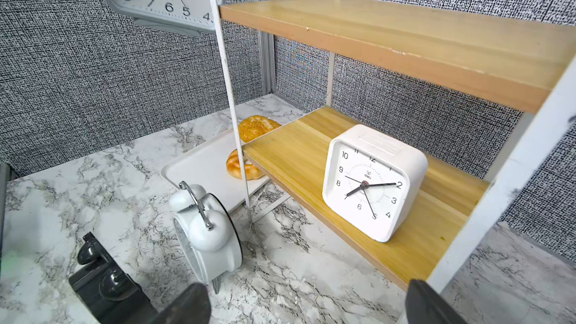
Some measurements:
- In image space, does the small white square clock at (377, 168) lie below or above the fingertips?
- above
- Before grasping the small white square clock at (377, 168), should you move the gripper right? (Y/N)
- Y
